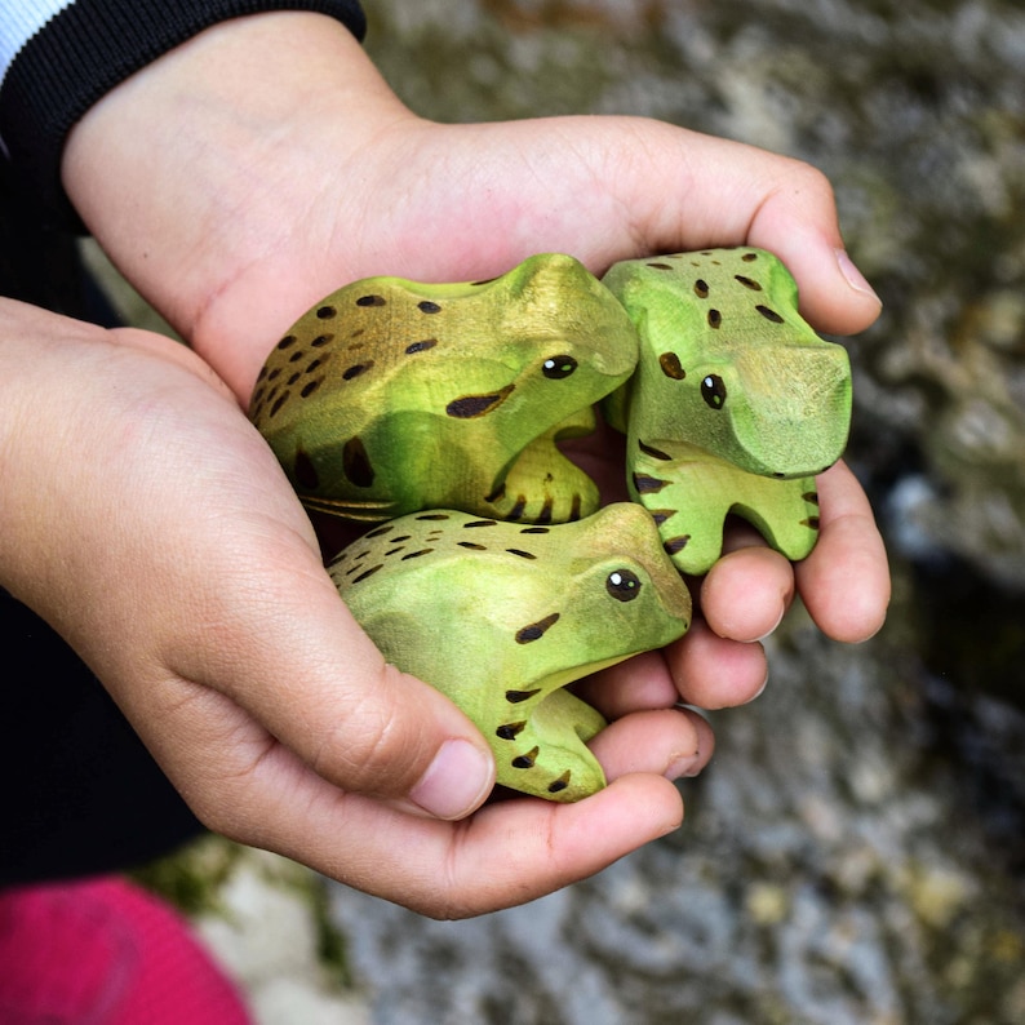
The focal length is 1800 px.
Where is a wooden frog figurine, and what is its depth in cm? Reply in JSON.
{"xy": [448, 394], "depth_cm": 27.9}
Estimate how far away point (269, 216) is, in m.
0.333
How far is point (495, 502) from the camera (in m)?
0.293
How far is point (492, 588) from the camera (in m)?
0.267
